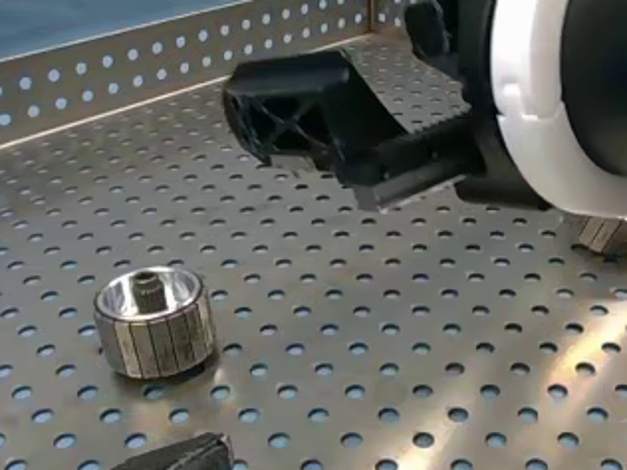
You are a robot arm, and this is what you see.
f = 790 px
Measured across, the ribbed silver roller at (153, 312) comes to 1.4 inches.
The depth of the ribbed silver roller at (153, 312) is 10.4 inches.
